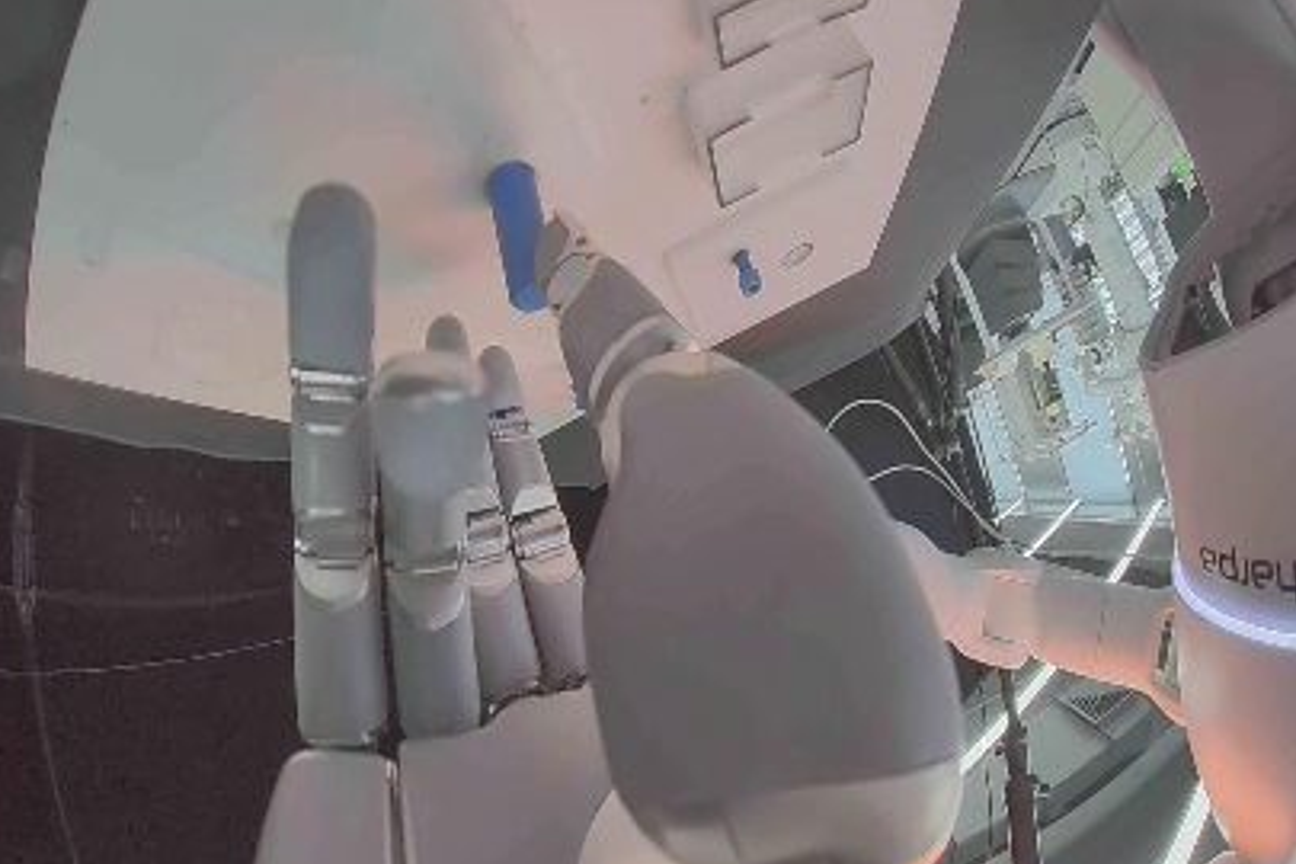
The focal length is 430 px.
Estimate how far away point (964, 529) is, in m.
0.626
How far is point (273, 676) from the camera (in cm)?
51.3
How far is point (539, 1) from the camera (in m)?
0.091
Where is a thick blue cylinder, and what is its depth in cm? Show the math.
Pixel: (510, 190)
Opposite edges: (508, 164), (533, 312)
Apparent size = √((533 - 508)² + (312 - 164)²) = 150 px
Real size ≈ 4.4 cm
Distance from the camera = focal length · real size / apparent size = 430 · 4.4 / 150 = 12.6 cm
